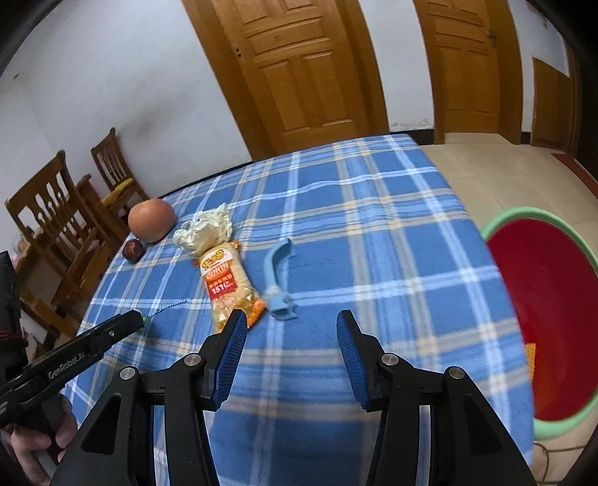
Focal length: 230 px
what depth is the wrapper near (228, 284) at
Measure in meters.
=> 0.182 m
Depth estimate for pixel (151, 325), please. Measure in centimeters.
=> 20.5 cm
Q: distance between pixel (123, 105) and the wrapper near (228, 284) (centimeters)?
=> 189.6 cm
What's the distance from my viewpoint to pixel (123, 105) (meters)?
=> 1.081 m
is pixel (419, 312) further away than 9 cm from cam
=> Yes
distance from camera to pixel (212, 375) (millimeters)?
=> 69 mm
